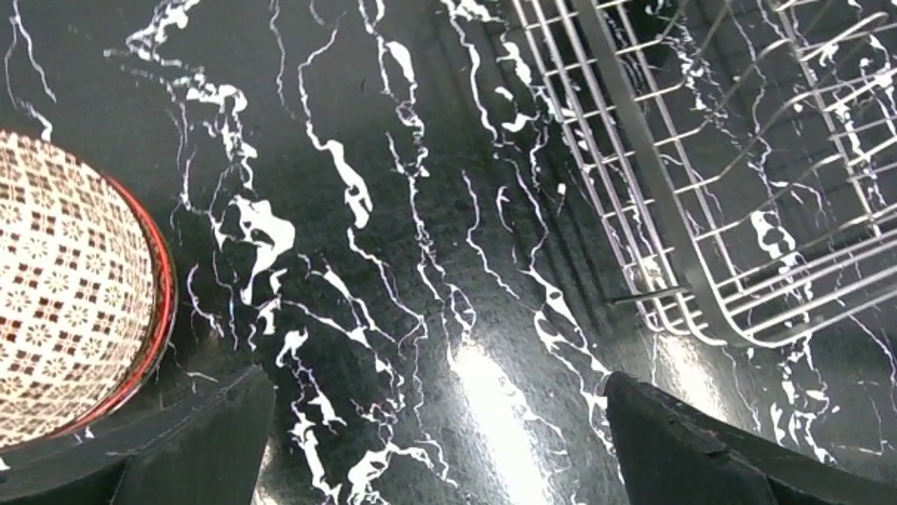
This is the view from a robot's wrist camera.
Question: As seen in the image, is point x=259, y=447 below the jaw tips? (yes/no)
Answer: Yes.

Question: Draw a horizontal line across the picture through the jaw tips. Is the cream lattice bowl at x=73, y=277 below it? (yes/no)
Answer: No.

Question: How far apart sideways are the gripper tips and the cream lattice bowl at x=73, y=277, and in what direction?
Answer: Roughly 12.3 cm left.

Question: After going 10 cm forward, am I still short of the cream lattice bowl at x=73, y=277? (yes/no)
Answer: no

